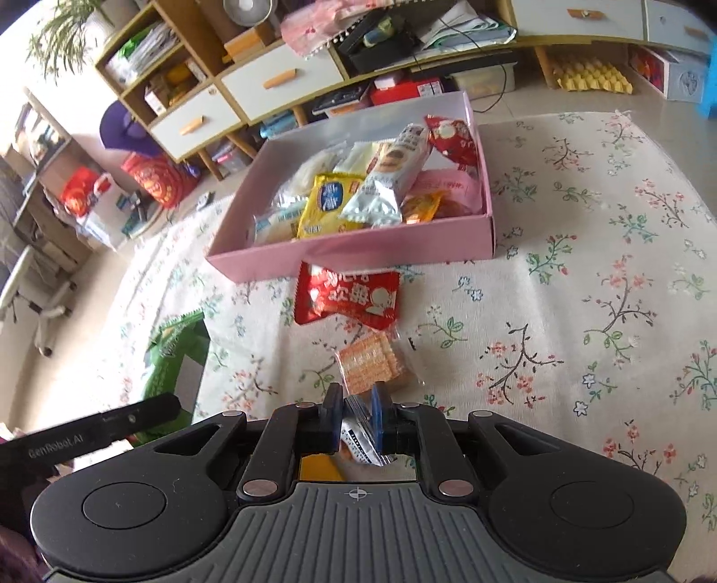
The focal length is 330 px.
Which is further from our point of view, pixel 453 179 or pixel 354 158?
pixel 354 158

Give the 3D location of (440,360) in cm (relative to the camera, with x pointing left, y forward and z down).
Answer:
(-5.3, 21.1, 3.3)

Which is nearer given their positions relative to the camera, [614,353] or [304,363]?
[614,353]

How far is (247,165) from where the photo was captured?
4.016 ft

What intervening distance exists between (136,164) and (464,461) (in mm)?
1634

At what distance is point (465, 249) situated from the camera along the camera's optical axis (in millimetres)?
229

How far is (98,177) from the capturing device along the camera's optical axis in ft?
4.18

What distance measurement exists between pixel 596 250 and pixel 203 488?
26.3 centimetres

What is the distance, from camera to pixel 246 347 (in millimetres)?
277

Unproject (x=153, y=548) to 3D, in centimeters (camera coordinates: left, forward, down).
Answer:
(3.3, 3.5, 3.8)

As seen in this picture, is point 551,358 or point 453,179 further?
point 453,179

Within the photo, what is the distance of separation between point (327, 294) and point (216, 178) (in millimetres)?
1280

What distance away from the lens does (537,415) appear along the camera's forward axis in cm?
16.8

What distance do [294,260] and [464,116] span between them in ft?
0.79

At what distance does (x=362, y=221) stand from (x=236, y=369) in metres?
0.16

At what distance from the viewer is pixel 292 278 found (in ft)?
0.97

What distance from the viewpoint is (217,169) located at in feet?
4.00

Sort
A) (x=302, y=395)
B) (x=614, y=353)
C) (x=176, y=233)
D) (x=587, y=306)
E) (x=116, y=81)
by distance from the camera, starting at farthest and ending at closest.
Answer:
1. (x=116, y=81)
2. (x=176, y=233)
3. (x=302, y=395)
4. (x=587, y=306)
5. (x=614, y=353)

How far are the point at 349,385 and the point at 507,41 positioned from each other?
98.2 centimetres

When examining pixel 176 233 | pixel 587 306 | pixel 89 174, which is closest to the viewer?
pixel 587 306

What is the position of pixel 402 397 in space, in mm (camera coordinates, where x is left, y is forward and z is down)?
(-27, 207, 55)

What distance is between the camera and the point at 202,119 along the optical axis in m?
0.95

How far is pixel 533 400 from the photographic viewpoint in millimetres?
173
